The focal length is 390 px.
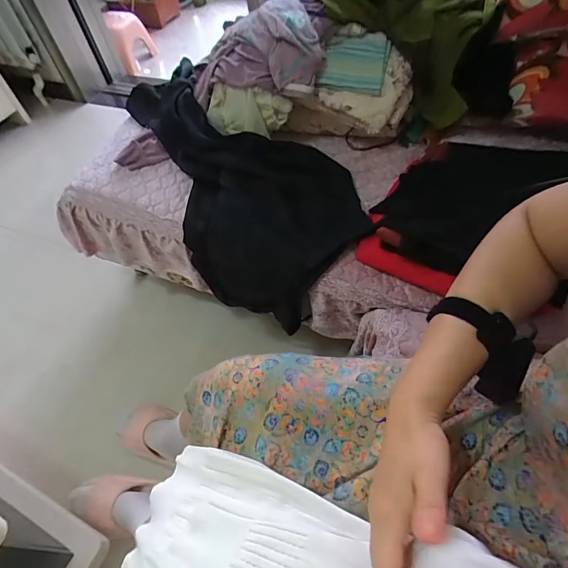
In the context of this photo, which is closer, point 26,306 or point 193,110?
point 193,110

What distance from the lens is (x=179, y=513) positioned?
408 mm

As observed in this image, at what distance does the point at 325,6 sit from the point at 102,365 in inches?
41.69

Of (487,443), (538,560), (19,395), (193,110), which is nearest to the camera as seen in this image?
(538,560)

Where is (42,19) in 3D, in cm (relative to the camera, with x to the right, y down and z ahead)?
(-130.8, -142.9, 212.6)

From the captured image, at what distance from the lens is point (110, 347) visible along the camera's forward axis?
1.125 m

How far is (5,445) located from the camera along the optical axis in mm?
988

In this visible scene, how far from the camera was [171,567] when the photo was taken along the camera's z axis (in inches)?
13.81

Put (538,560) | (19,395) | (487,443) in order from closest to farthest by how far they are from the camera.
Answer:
(538,560) → (487,443) → (19,395)

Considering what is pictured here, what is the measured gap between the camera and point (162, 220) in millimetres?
848

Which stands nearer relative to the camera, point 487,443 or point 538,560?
point 538,560

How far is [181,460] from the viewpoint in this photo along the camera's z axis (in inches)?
18.69

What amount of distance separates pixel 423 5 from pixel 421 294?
1.791ft

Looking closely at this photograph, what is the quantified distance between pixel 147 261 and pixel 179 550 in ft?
2.467

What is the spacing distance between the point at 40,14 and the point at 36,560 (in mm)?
2579

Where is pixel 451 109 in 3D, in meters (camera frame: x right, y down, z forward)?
(0.338, -0.352, 0.792)

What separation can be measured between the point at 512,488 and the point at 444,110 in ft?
2.322

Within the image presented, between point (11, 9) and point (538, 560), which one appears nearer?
point (538, 560)

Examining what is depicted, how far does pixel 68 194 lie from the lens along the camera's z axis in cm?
98.6

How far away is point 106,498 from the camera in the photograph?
79.9cm

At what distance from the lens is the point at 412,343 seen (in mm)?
587

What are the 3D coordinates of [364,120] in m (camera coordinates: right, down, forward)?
(0.160, -0.327, 0.786)

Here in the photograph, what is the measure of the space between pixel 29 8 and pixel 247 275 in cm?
233.2
